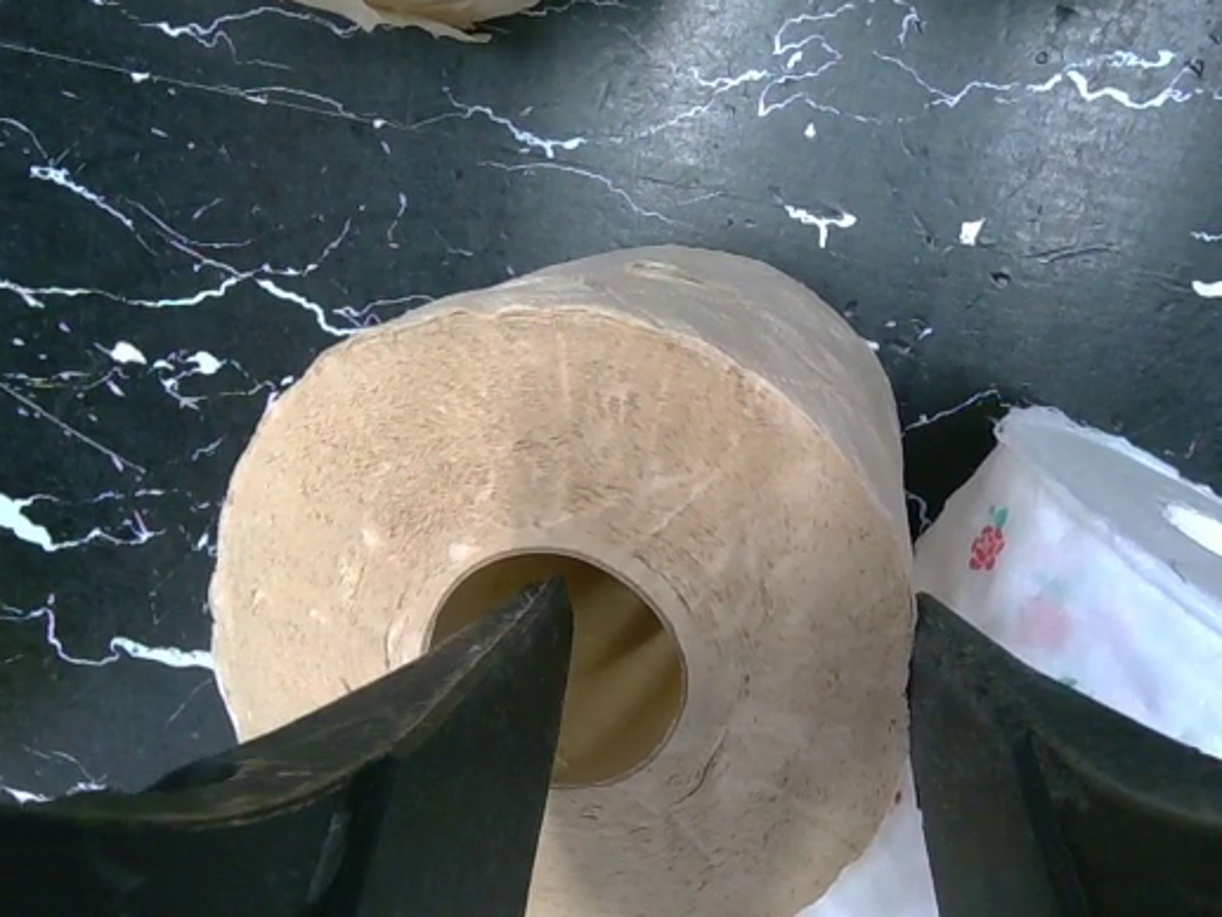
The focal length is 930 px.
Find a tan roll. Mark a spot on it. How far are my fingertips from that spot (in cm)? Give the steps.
Where the fingertips would meet: pixel (727, 613), depth ~ 14.9 cm
Tan roll: pixel (658, 428), depth ~ 12.2 cm
Forward = object depth - fingertip depth = 12.2 - 14.9 = -2.7 cm
Right of the fingertips ~ -0.9 cm
Down from the fingertips ~ -2.8 cm
Distance = sqrt(forward**2 + right**2 + down**2) = sqrt((-2.7)**2 + (-0.9)**2 + (-2.8)**2) = 4.0 cm
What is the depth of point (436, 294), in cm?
22.8
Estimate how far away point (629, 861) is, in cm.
14.8
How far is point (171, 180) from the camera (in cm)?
22.4
